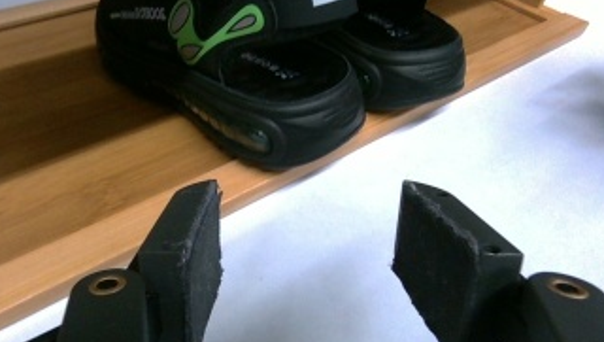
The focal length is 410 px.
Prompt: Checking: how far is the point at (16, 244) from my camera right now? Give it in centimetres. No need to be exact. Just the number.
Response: 16

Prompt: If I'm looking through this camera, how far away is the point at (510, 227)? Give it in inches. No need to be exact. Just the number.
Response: 8

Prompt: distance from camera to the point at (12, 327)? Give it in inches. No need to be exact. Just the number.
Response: 5

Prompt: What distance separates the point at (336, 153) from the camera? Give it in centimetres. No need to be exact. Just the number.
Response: 21

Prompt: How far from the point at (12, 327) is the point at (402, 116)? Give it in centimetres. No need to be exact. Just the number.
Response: 20

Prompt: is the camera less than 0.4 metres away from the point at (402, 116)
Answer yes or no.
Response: yes

